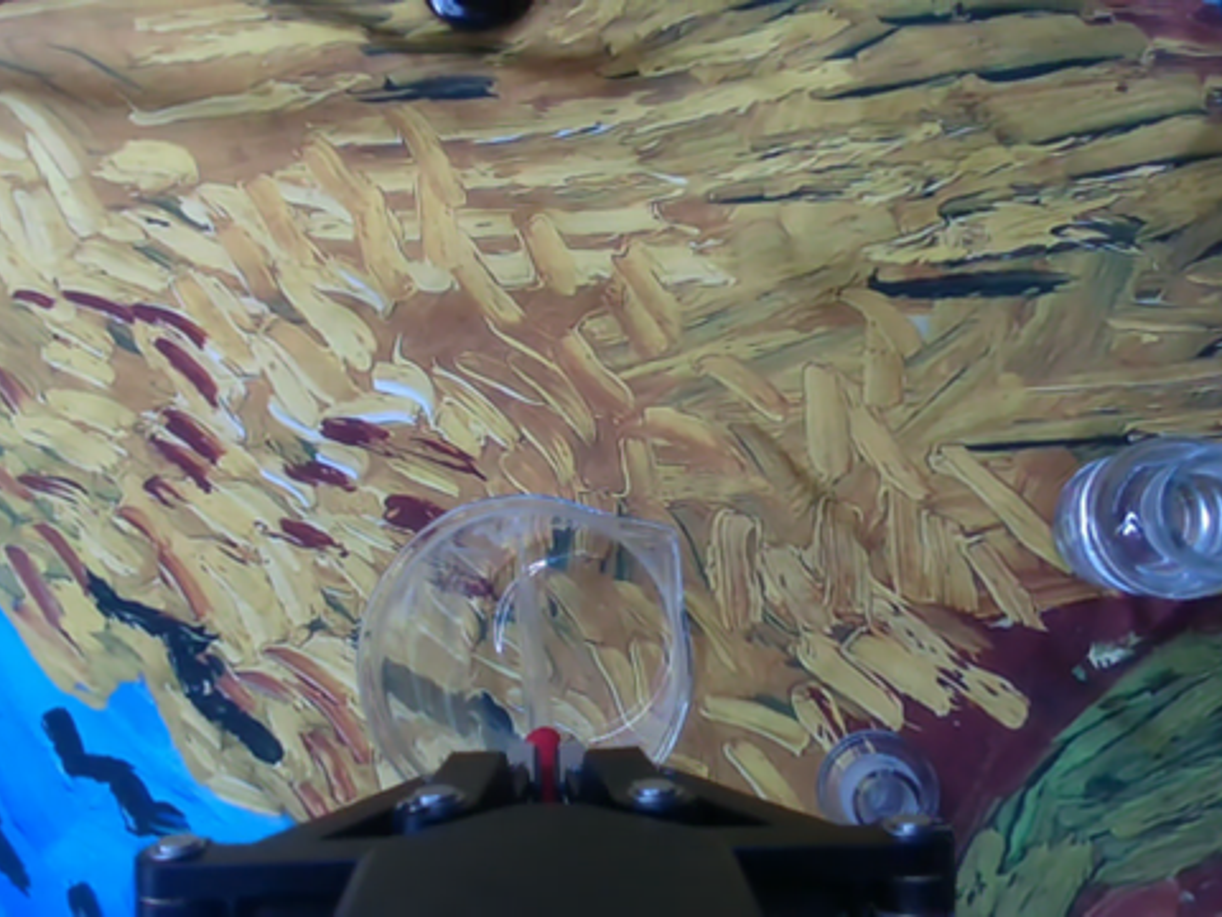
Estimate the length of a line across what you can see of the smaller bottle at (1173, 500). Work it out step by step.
Real span ~ 4.4 cm
Endpoints: (1173, 439), (1173, 597)
Span in the image = 597 - 439 = 158 px
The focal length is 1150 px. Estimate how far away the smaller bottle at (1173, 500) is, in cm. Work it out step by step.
Depth = focal length * real span / span in the image = 1150 * 4.4 / 158 = 32.0 cm
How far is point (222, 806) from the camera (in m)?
0.41
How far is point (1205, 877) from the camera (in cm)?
36.2
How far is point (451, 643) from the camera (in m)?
0.40
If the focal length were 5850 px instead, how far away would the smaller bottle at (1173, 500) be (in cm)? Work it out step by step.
Depth = focal length * real span / span in the image = 5850 * 4.4 / 158 = 162.9 cm
